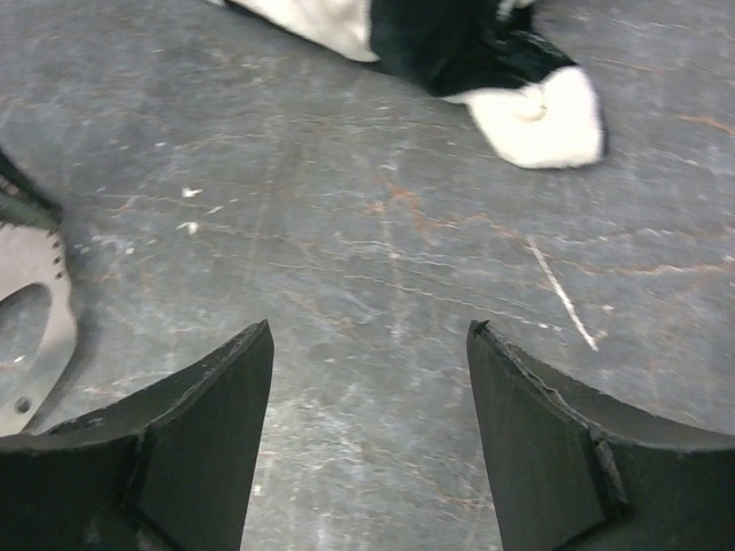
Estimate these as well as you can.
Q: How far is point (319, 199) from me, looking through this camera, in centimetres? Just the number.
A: 30.1
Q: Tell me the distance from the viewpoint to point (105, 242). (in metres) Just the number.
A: 0.314
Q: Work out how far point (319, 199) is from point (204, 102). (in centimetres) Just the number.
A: 11.5
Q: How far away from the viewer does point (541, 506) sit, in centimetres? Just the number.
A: 8.4
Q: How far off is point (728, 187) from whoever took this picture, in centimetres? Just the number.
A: 26.7
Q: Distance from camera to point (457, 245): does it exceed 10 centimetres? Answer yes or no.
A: Yes
